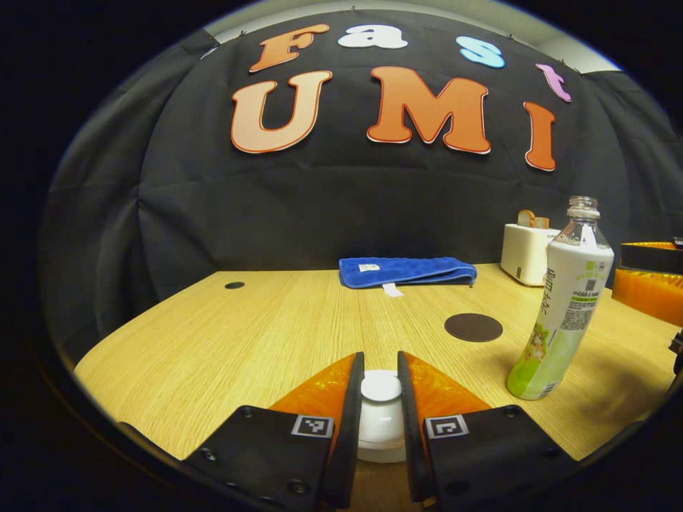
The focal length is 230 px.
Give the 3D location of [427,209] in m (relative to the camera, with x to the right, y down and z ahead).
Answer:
(0.211, -0.135, 0.529)

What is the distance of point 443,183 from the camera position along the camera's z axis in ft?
1.636

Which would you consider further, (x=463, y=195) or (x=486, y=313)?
(x=463, y=195)

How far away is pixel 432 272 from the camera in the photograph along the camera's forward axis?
0.484 meters

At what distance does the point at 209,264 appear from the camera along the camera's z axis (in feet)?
2.062

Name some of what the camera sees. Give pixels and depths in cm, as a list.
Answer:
- bottle (567, 306): 9.1 cm
- folded blue towel (408, 271): 51.8 cm
- wooden table (243, 334): 30.2 cm

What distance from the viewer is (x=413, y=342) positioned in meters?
0.270

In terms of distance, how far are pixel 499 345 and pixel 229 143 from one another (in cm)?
77.6

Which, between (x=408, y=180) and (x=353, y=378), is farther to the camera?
(x=408, y=180)

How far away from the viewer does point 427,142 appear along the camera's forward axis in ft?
1.518

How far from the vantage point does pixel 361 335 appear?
0.304m

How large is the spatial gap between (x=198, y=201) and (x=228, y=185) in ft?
0.359

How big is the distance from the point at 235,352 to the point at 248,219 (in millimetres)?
431

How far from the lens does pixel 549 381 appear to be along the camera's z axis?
9.8 cm

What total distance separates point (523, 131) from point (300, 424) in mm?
777

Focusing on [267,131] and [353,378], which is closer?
[353,378]

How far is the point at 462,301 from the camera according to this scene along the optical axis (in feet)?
1.215

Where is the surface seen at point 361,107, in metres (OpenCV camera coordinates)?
(0.033, -0.424, 0.459)
